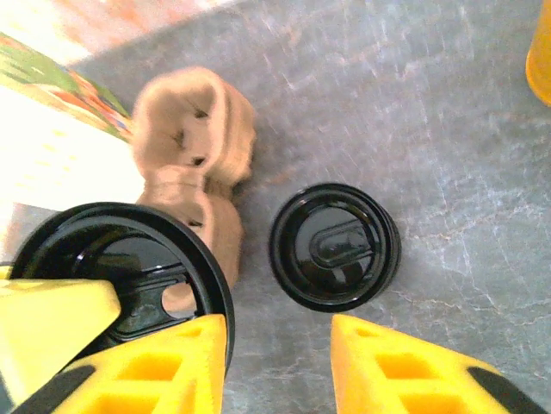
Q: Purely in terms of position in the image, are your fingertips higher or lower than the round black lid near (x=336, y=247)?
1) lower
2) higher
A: 1
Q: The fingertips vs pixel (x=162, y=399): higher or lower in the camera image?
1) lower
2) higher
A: 2
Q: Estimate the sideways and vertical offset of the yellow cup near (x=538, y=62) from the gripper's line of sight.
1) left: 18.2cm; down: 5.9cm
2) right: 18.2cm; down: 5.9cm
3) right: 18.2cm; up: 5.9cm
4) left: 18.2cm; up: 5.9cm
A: 3
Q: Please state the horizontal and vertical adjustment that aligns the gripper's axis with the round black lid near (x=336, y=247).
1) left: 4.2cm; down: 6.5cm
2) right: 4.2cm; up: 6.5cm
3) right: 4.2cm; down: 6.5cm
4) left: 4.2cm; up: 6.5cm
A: 3
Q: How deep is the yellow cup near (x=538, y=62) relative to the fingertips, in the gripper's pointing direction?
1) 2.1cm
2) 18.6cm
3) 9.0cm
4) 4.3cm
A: 2
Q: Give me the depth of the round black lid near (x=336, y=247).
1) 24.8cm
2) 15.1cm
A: 1
